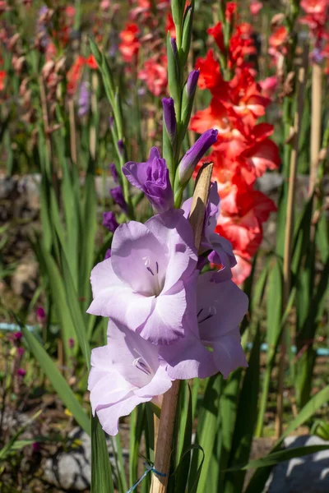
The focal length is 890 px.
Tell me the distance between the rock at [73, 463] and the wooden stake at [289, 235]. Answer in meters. 0.486 m
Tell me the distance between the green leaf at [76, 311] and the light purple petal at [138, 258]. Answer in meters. 0.265 m
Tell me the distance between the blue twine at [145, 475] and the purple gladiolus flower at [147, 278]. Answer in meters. 0.208 m
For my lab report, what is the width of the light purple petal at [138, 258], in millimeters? 50 mm
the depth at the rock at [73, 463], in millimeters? 1380 mm
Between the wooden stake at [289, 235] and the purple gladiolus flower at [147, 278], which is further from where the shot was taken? the wooden stake
